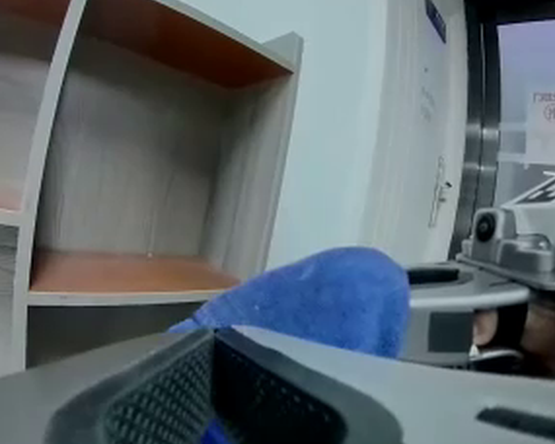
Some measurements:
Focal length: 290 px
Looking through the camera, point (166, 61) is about 1.1 ft away.
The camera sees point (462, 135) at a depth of 5.3 ft.
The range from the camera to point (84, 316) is 1.1 ft.
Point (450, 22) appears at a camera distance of 4.6 ft.
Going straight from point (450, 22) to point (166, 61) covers 6.0 ft.
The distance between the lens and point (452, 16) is 4.7 ft.
